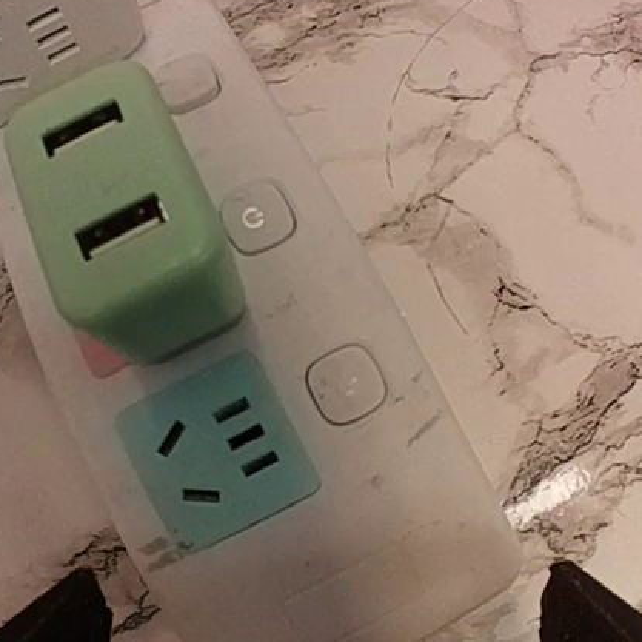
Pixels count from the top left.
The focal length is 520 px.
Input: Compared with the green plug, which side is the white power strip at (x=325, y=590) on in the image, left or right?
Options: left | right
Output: right
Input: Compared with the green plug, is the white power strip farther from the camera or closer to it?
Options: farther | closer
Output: farther
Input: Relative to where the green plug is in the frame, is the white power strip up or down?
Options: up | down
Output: down
